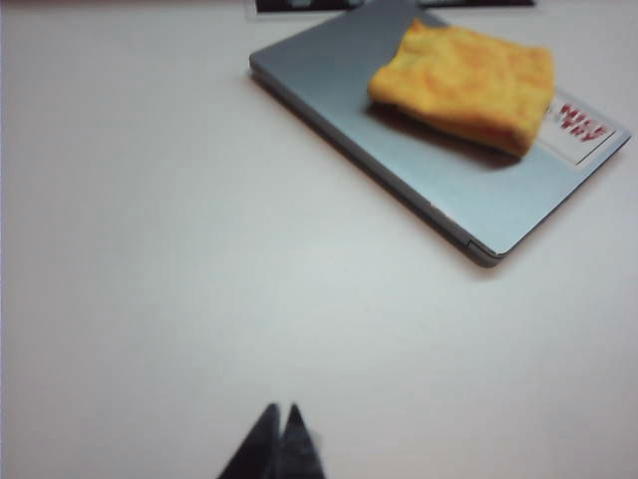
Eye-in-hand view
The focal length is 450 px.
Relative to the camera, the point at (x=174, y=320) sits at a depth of 32.2 cm.
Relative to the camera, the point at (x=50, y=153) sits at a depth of 40.8 cm.
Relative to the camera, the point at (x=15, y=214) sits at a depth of 36.7 cm.
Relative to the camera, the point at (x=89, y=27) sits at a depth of 52.7 cm.
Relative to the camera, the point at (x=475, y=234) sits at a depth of 36.0 cm.
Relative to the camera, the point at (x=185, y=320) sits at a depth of 32.3 cm.
